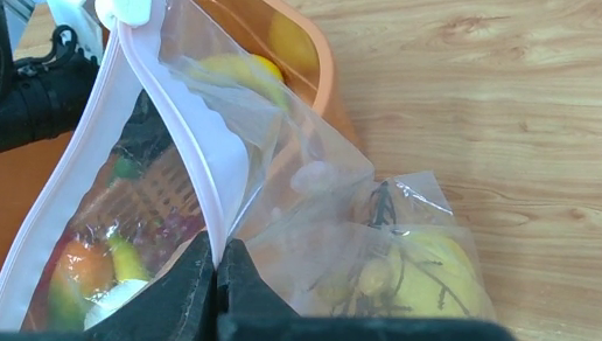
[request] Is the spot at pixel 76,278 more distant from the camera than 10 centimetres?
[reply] yes
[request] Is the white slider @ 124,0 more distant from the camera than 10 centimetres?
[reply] yes
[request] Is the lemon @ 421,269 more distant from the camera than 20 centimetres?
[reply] yes
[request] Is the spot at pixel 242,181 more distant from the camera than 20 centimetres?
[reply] no
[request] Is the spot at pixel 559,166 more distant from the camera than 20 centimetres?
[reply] yes
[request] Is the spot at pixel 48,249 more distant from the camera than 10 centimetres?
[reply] yes
